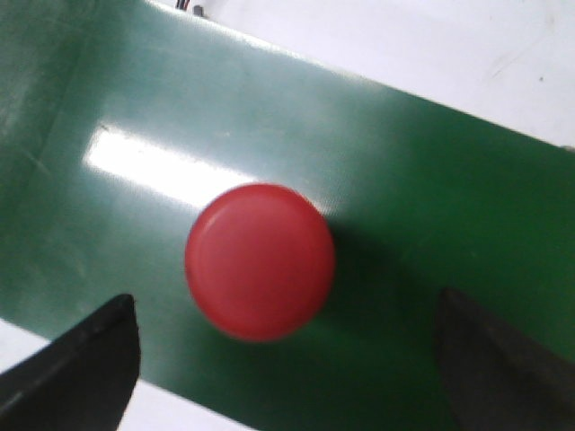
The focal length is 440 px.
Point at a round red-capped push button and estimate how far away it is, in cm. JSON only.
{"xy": [260, 256], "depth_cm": 11.3}
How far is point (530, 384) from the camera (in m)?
0.075
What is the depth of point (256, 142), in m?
0.186
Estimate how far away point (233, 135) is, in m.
0.187
